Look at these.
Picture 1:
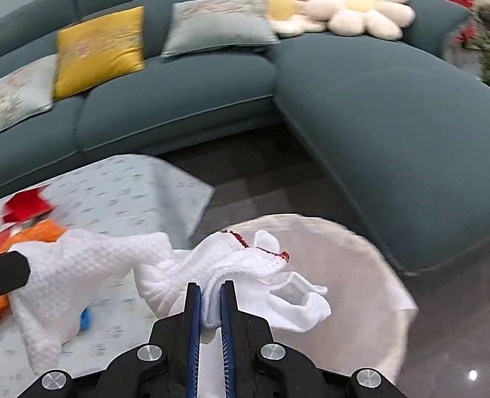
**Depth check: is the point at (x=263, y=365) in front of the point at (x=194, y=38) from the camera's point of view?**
Yes.

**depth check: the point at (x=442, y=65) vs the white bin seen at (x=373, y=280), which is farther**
The point at (x=442, y=65).

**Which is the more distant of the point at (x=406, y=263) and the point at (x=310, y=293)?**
The point at (x=406, y=263).

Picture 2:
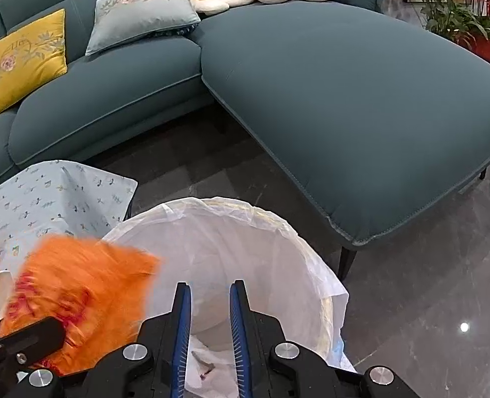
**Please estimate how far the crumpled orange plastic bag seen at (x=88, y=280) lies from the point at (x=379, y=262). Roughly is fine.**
74 centimeters.

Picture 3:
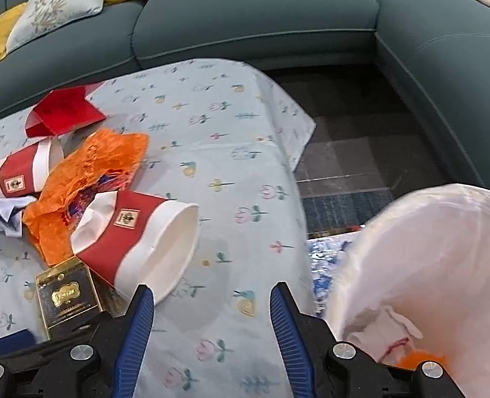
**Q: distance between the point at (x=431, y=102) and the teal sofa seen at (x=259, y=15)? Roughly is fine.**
47 centimeters.

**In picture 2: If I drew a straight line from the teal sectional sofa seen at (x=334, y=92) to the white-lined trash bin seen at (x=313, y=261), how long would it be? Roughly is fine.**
41 centimeters.

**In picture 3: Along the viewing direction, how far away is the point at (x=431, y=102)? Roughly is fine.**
54 centimeters.

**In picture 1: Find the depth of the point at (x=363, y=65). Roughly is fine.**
86 centimeters.

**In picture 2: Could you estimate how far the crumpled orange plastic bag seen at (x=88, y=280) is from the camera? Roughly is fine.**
15 centimeters.

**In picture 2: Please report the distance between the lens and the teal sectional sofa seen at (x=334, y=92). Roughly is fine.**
55 centimeters.

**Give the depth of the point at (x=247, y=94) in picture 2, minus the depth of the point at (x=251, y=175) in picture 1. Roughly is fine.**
-51 centimeters.

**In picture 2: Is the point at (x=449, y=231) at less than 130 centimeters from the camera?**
Yes.

